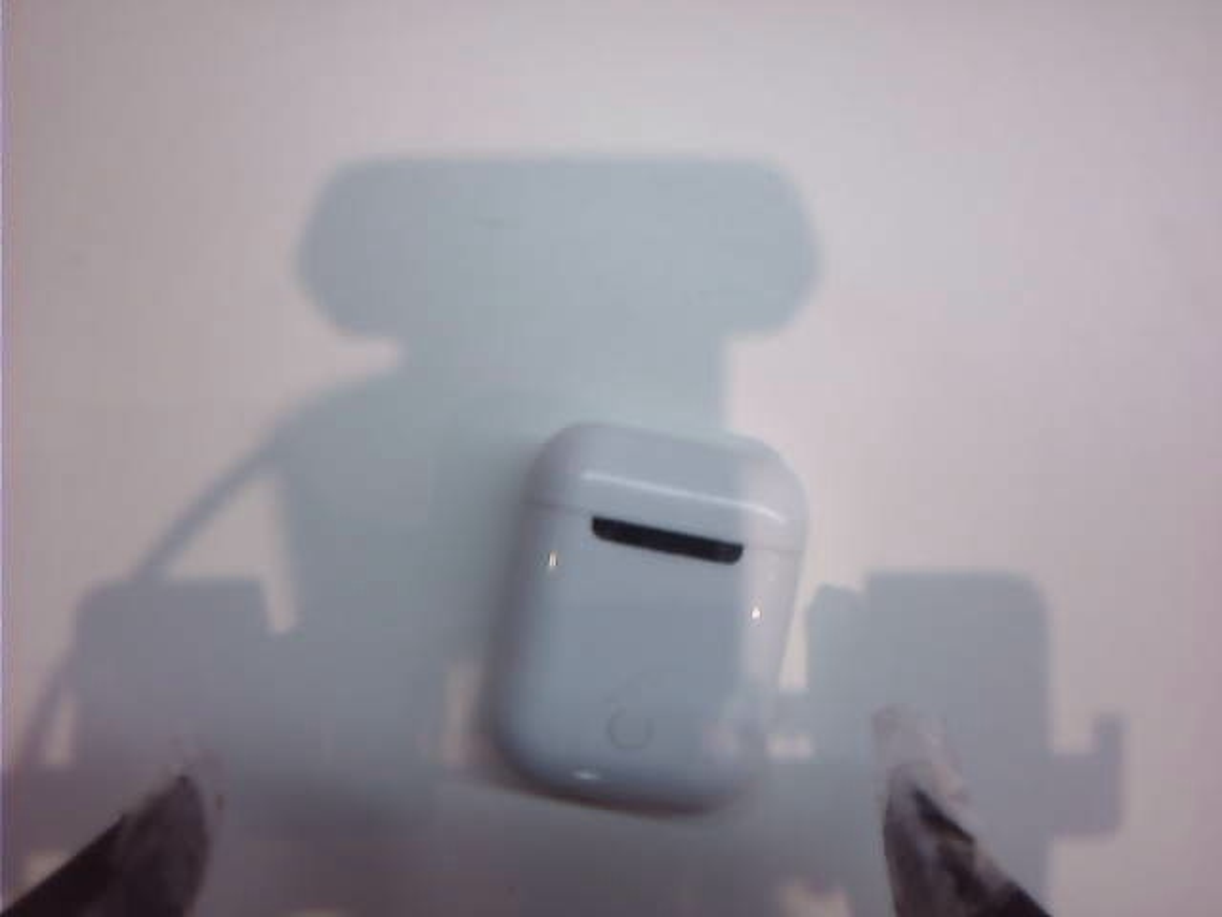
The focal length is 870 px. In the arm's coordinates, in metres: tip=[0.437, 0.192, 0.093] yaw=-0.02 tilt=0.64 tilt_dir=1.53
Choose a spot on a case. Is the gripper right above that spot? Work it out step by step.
Case: pixel (650, 612)
Going straight down, the gripper lands at: (557, 736)
Gap right in the picture ≈ 0.014 m
Gap up in the picture ≈ 0.018 m
Picture right, in the arm's axes = (cos(yaw), sin(yaw)) = (cos(-0.02), sin(-0.02)) = (1.000, -0.020)
Picture up, in the arm's axes = (-sin(yaw), cos(yaw)) = (0.020, 1.000)
Move = gap right × picture right + gap up × picture up = 0.014 × (1.000, -0.020) + 0.018 × (0.020, 1.000) = (0.014, 0.018) m
New position = tip + move = (0.437, 0.192) + (0.014, 0.018) = (0.451, 0.210) m
Length of the move = √(0.014² + 0.018²) = 0.023 m
Lined up (within 0.02 m)? 0.023 ≥ 0.02, so no
